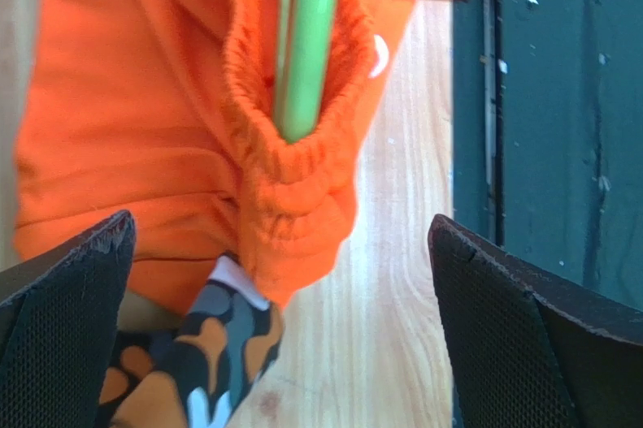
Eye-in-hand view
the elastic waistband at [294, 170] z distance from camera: 16.5 cm
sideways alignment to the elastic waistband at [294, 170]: right 0.4 cm
